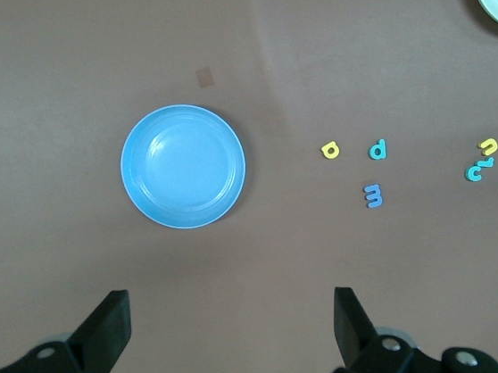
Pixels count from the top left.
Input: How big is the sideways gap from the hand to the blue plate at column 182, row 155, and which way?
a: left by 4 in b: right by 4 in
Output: a
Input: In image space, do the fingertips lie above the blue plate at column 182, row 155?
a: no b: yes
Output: a
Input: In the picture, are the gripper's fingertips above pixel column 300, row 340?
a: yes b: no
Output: a
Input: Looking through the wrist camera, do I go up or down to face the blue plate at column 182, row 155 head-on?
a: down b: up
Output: b
